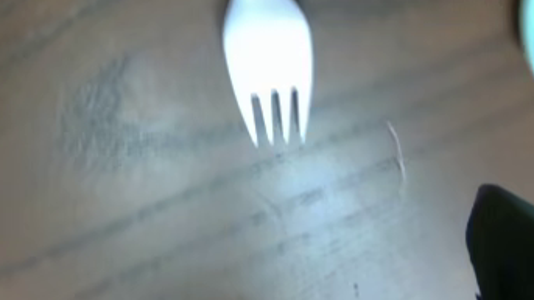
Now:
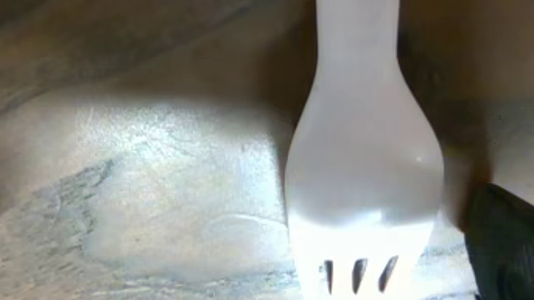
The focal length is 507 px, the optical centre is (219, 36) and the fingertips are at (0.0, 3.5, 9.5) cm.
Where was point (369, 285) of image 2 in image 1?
[287, 118]
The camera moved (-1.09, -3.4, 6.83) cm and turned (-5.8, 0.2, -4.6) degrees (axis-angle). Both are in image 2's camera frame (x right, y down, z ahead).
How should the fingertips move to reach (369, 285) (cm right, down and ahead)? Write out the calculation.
In image 1: (287, 118)
Lens distortion: small
With the camera's turn undone = (287, 118) rotated by (5.8, -0.2, 4.6) degrees = (280, 71)
Parallax in y = 71 - 285 = -214 px
Pixels from centre = 71 - 36 = 35 px
Depth = (focal length · move down - pixels from centre · move ahead) / parallax = (507 · (-3.4) - 35 · 6.83) / (-214) = (-1723.8 - 239.05) / (-214) = -1962.85 / (-214) = 9.2 cm
Right of the camera = (x - centre x) · depth / focal length = (369 - 219) · 9.2 / 507 = 2.7 cm
Down from the camera = (y - centre y) · depth / focal length = (285 - 36) · 9.2 / 507 = 4.5 cm
From the fingertips = (right, down, depth) - fingertips = (2.7, 4.5, 9.2) - (0.0, 3.5, 9.5) = (2.7, 1.0, -0.3) cm
Between the fingers? maybe
